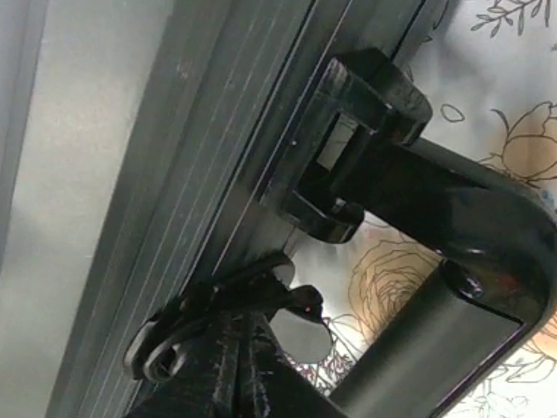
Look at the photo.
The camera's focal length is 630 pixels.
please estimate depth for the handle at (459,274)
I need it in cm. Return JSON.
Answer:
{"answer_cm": 13.9}
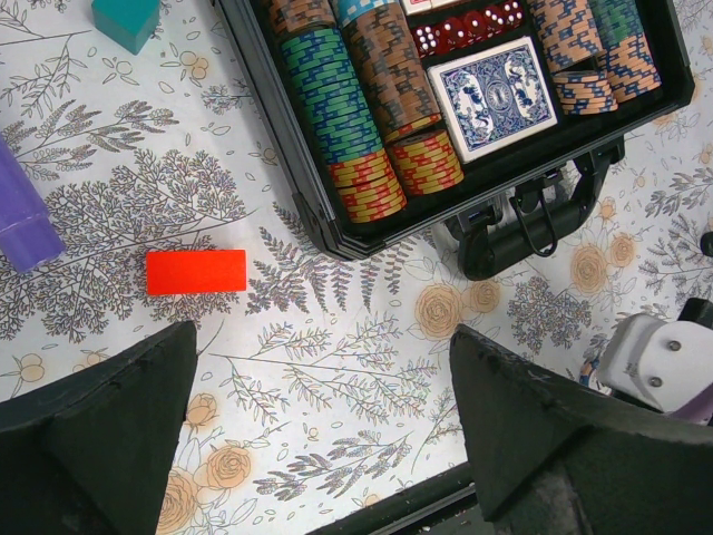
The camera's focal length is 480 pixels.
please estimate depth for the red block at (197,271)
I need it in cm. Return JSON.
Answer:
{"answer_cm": 26.1}
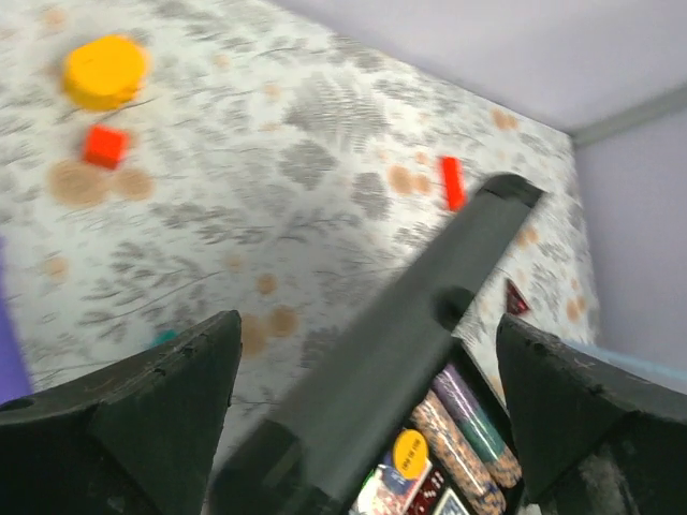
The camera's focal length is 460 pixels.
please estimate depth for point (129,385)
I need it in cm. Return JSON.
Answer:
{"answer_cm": 8.7}
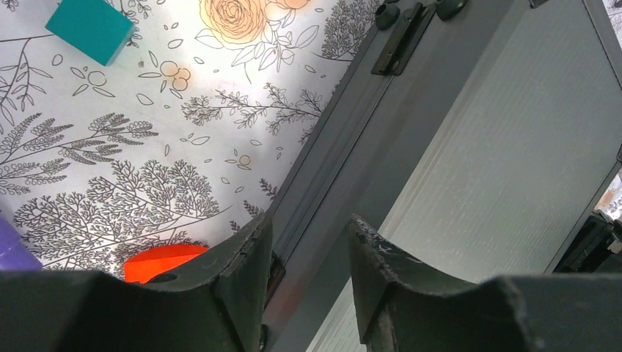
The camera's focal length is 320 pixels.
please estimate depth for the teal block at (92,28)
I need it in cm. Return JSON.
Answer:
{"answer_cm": 14.0}
